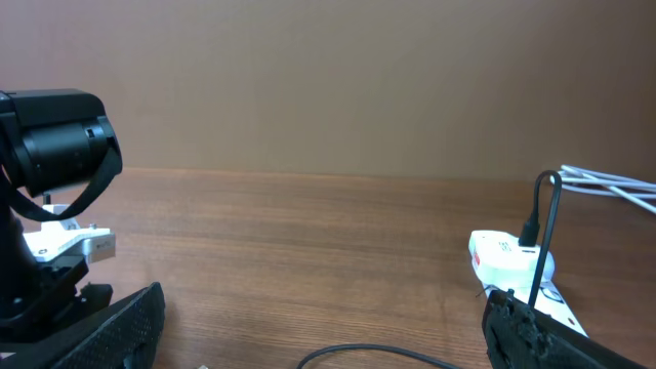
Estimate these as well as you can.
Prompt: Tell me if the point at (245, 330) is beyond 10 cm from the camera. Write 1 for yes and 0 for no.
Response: 1

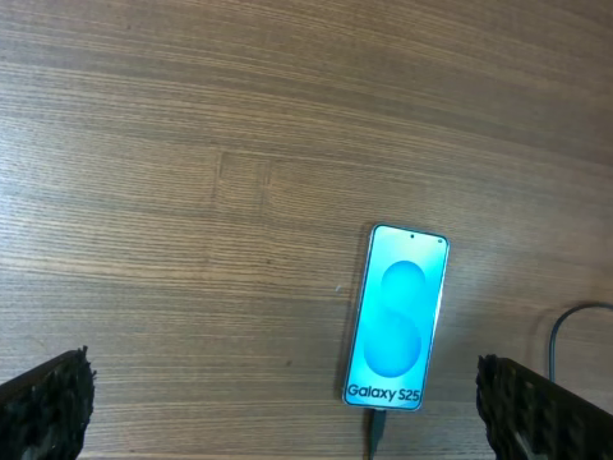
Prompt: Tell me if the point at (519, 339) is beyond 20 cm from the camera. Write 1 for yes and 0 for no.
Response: 1

